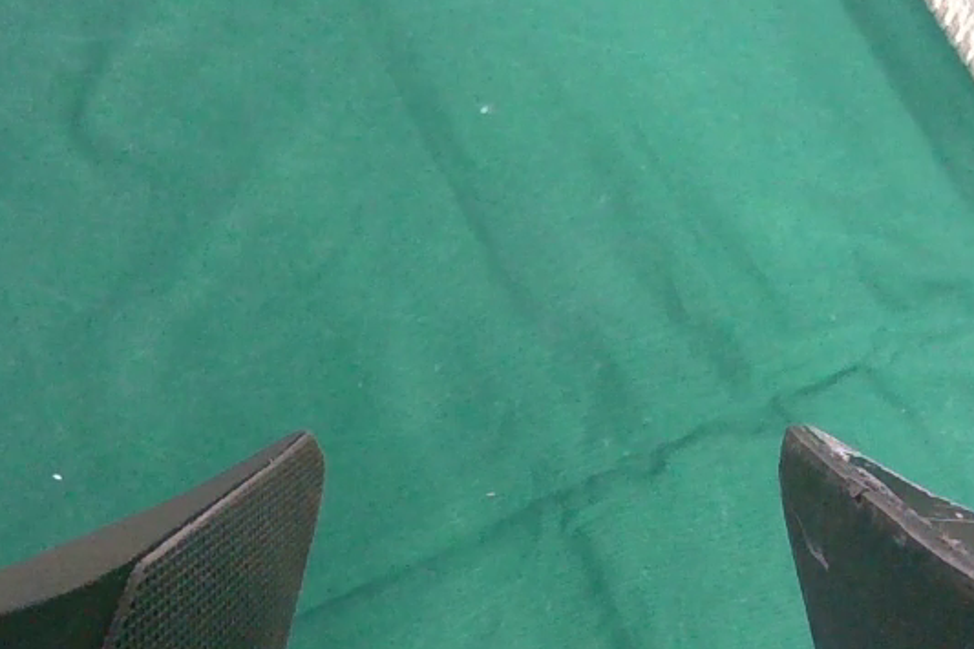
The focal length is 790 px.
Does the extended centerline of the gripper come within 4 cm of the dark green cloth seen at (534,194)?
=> No
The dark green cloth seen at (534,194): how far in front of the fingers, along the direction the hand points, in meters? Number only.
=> 0.173
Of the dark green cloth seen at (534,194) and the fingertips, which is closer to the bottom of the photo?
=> The fingertips
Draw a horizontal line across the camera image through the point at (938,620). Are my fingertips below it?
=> No
